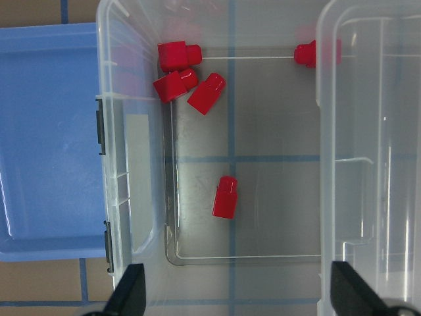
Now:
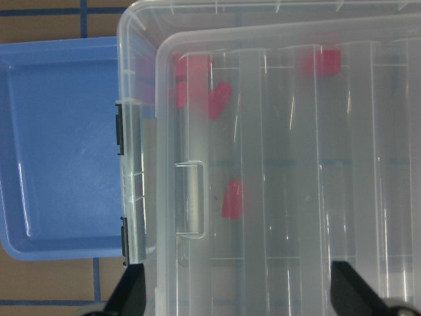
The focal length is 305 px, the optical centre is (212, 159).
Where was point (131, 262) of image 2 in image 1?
[115, 269]
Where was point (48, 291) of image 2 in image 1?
[33, 292]
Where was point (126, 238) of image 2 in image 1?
[110, 243]
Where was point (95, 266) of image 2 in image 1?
[81, 266]
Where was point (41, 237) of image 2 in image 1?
[23, 237]
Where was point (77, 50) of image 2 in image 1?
[57, 37]
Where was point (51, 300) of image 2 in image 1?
[37, 301]
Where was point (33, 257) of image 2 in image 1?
[16, 258]
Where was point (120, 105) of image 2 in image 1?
[100, 99]
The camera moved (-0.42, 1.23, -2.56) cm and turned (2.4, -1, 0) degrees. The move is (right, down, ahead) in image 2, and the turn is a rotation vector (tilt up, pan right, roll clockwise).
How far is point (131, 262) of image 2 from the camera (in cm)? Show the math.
Same point in image 1: (115, 269)
Lens distortion: small
Without the rotation = (115, 269) rotated by (-2.4, 1, 0) degrees = (119, 283)
Parallax in y = 283 - 262 = 21 px
Pixels from centre = 283 - 159 = 124 px
Depth = (focal length · move down - pixels from centre · move ahead) / parallax = (305 · 1.23 - 124 · (-2.56)) / 21 = (375.15 - (-317.44)) / 21 = 692.59 / 21 = 33.0 cm
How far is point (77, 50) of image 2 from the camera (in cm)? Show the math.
Same point in image 1: (57, 37)
Lens distortion: small
Without the rotation = (57, 37) rotated by (-2.4, 1, 0) degrees = (66, 53)
Parallax in x = 66 - 77 = -11 px
Pixels from centre = 66 - 212 = -146 px
Depth = (focal length · move right - pixels from centre · move ahead) / parallax = (305 · (-0.42) - (-146) · (-2.56)) / (-11) = (-128.1 - 373.76) / (-11) = -501.86 / (-11) = 45.6 cm
